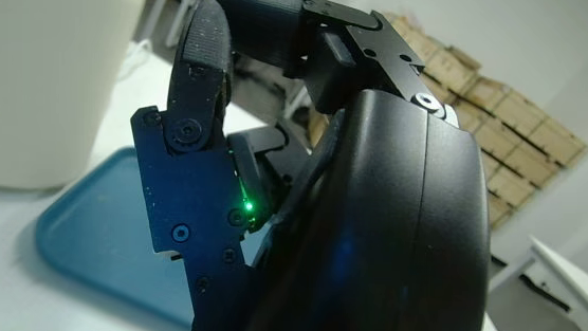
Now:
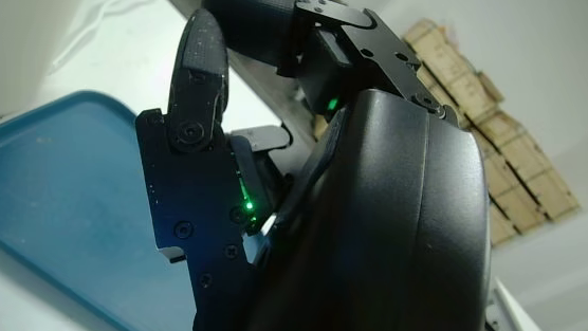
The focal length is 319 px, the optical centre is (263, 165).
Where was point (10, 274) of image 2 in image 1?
[115, 312]
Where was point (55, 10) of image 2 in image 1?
[102, 81]
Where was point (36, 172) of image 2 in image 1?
[107, 224]
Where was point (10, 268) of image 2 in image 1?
[113, 306]
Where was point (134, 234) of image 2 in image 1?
hidden
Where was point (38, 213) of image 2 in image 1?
[120, 257]
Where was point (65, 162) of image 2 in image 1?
[125, 211]
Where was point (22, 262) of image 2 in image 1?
[122, 299]
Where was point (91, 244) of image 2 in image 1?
[169, 274]
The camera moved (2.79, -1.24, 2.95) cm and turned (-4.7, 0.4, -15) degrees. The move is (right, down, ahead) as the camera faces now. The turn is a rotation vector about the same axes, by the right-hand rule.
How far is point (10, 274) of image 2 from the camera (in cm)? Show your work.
Same point in image 1: (115, 312)
Lens distortion: small
Without the rotation = (115, 312) rotated by (4.7, -0.4, 15) degrees = (88, 240)
Disparity in x = 88 − 10 = 78 px
Pixels from centre = 88 − 263 = -175 px
Depth = (focal length × move right − pixels from centre × move ahead) ÷ disparity = (319 × 2.79 − (-175) × 2.95) ÷ 78 = (890.01 − (-516.25)) ÷ 78 = 1406.26 ÷ 78 = 18.0 cm
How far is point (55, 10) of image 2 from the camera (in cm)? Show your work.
Same point in image 1: (102, 81)
Lens distortion: small
Without the rotation = (102, 81) rotated by (4.7, -0.4, 15) degrees = (126, 11)
Disparity in x = 126 − 55 = 71 px
Pixels from centre = 126 − 263 = -137 px
Depth = (focal length × move right − pixels from centre × move ahead) ÷ disparity = (319 × 2.79 − (-137) × 2.95) ÷ 71 = (890.01 − (-404.15)) ÷ 71 = 1294.16 ÷ 71 = 18.2 cm
